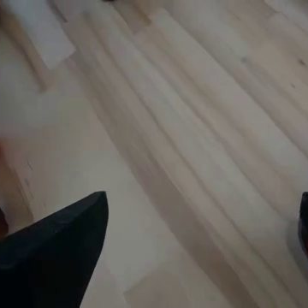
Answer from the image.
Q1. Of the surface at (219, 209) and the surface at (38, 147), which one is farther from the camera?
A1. the surface at (38, 147)

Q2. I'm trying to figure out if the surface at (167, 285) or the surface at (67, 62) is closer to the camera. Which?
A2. the surface at (167, 285)

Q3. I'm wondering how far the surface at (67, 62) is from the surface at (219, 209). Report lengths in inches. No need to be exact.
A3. 10 in

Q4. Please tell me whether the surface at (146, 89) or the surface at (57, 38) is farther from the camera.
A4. the surface at (57, 38)

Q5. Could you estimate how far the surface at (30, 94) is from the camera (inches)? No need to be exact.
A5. 14 in

